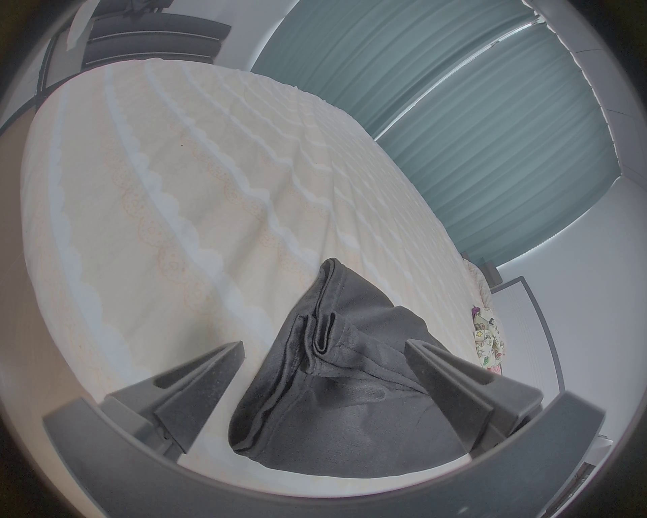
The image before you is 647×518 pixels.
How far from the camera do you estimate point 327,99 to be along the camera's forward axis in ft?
3.99

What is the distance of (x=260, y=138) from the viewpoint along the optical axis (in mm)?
209

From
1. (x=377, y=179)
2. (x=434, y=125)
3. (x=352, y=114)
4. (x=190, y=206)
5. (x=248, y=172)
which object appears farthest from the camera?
(x=352, y=114)

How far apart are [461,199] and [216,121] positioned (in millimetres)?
1847

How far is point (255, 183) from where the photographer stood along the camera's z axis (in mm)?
162

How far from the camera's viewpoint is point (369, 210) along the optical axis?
31.8 cm

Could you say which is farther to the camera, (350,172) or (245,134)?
(350,172)

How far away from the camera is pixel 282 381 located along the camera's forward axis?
0.09 meters

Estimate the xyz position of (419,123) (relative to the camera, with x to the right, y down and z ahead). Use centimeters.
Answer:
(79.1, -111.0, 108.1)

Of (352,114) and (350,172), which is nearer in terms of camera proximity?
(350,172)

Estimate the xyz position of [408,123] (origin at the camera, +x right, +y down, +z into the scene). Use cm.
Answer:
(70.4, -111.4, 111.7)

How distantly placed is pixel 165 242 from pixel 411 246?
0.43 metres

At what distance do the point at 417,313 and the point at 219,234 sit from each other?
298 millimetres

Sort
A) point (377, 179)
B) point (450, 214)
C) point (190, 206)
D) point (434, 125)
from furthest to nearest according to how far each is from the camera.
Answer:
point (450, 214), point (434, 125), point (377, 179), point (190, 206)

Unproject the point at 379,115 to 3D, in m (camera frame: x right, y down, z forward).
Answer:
(0.470, -1.199, 1.155)

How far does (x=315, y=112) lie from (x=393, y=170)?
52.0 centimetres

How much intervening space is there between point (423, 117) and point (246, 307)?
1737mm

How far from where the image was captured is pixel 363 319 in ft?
0.49

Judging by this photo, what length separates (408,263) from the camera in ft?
1.08

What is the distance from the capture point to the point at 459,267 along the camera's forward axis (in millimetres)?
866

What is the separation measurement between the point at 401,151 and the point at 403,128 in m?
0.19

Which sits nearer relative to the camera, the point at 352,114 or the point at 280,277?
the point at 280,277

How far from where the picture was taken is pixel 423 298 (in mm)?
304
